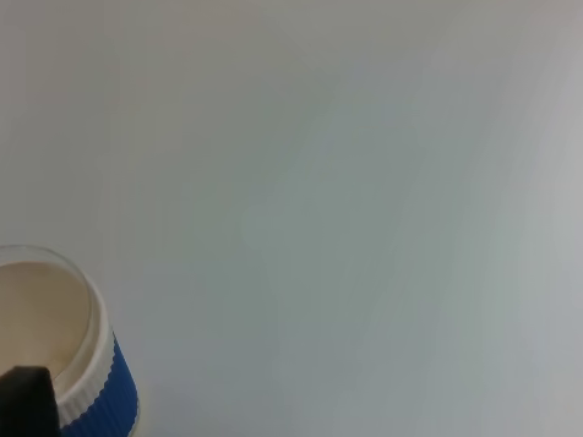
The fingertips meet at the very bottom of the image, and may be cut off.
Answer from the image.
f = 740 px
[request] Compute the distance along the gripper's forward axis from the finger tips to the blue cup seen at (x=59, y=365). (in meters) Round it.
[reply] 0.14
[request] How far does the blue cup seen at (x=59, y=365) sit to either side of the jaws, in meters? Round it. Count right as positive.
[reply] -0.11
